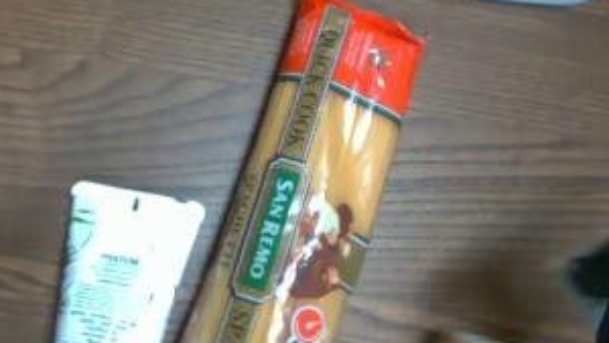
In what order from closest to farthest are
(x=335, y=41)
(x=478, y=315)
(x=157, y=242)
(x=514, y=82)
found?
(x=157, y=242) < (x=335, y=41) < (x=478, y=315) < (x=514, y=82)

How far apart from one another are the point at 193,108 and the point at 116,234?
0.091m

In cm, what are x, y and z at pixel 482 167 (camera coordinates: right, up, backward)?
(11.4, 0.4, -44.4)

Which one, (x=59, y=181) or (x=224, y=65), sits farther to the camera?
(x=224, y=65)

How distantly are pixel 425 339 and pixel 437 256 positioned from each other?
0.050 meters

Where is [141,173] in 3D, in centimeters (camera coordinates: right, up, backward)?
(-9.8, -0.1, -39.0)

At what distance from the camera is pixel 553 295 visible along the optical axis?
44.1cm

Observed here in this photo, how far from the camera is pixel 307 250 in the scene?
1.183 ft

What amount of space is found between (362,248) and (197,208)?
0.317 ft

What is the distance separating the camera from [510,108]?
0.456 m

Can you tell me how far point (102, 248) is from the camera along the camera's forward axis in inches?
14.10

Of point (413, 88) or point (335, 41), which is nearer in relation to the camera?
point (335, 41)

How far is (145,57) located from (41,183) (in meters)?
0.098

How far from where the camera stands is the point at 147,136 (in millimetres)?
394

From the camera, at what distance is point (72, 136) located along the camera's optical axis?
0.383 m

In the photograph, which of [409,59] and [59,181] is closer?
[59,181]

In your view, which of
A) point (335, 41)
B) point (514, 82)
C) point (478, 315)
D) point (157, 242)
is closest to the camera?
point (157, 242)

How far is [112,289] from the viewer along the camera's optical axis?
35.2cm

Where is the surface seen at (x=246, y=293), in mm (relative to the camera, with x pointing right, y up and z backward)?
(-32, -64, -356)

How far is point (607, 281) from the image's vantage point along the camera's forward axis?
0.318 m

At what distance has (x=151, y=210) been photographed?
0.377 meters

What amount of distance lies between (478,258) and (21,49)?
31.2 cm
